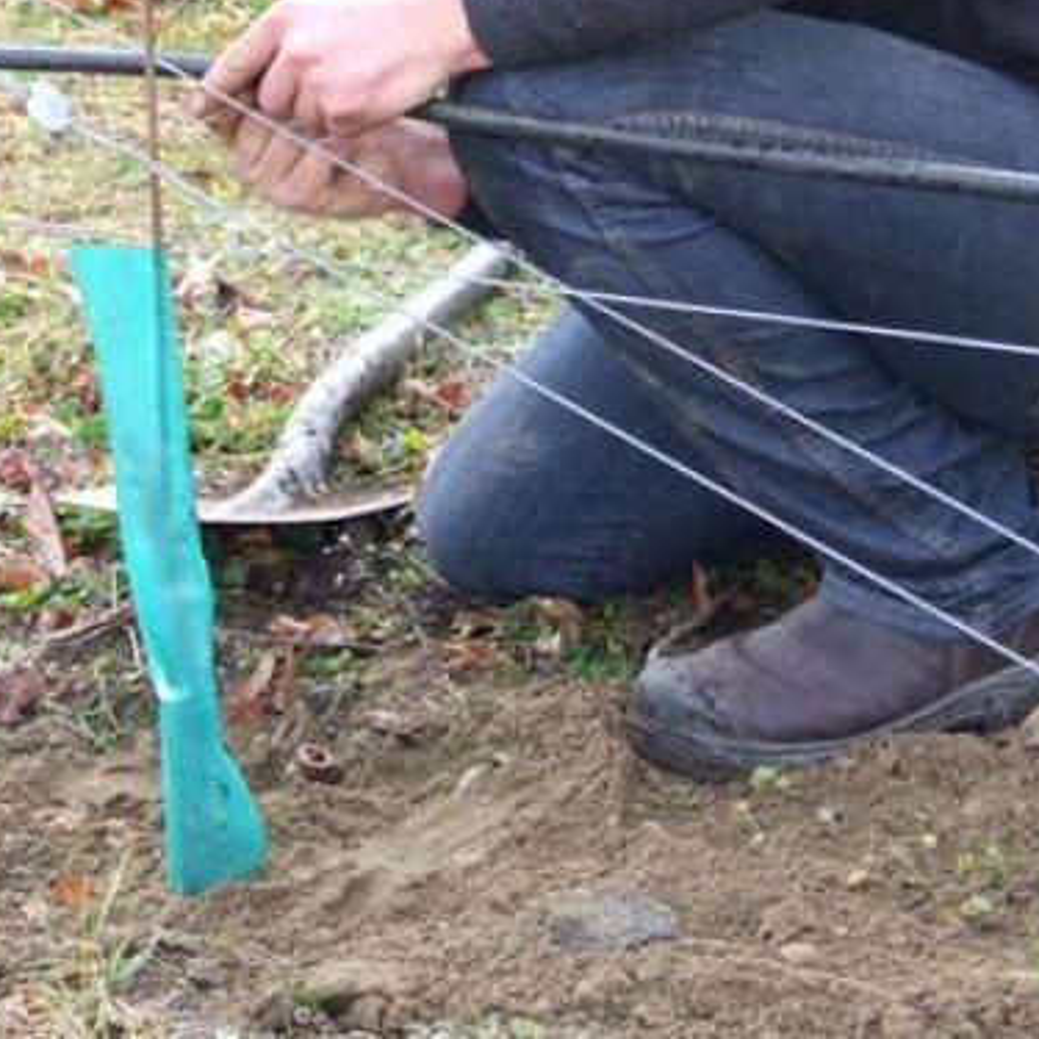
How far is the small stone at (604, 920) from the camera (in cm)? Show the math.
Endpoints: (546, 928), (676, 912)
Real size ≈ 11.9 cm
Apparent size = √((676 - 546)² + (928 - 912)²) = 131 px
Focal length ≈ 3460 px
Depth = focal length · real size / apparent size = 3460 · 11.9 / 131 = 314.3 cm
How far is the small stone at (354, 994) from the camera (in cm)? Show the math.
Endpoints: (294, 990), (415, 999)
Real size ≈ 10.8 cm
Apparent size = √((415 - 294)² + (999 - 990)²) = 121 px
Depth = focal length · real size / apparent size = 3460 · 10.8 / 121 = 308.8 cm
